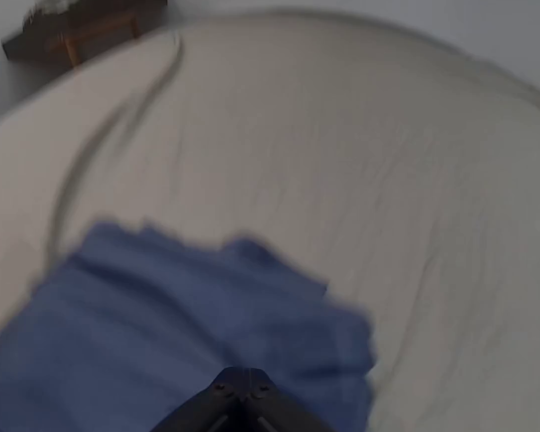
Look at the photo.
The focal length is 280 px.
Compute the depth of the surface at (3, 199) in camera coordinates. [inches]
Around 11.3 inches.
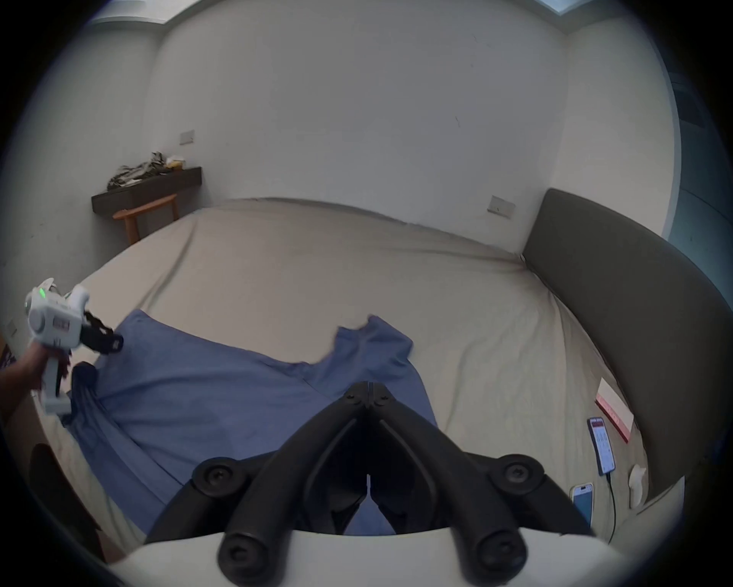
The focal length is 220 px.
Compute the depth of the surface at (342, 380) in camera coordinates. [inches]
Around 13.4 inches.
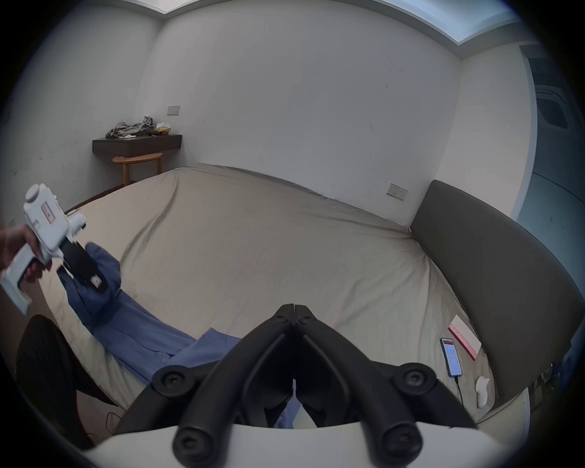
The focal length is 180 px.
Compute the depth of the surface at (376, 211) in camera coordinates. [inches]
Around 54.3 inches.
